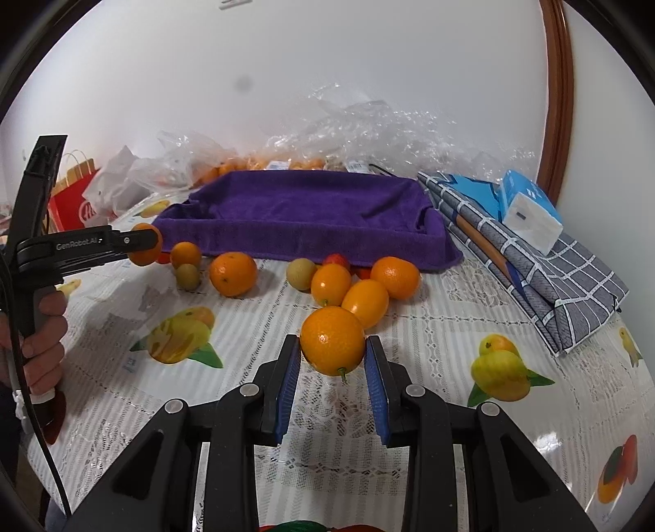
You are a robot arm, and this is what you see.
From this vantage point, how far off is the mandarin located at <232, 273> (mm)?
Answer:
approximately 191 mm
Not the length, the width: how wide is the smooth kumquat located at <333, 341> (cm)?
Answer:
approximately 2.9 cm
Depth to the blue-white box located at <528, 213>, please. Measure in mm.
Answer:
approximately 245 mm
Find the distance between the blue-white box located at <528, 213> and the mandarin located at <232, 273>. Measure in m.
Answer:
approximately 0.348 m
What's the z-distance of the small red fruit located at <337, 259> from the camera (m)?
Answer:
approximately 0.214 m
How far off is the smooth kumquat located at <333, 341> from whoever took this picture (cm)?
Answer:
approximately 10.6 cm
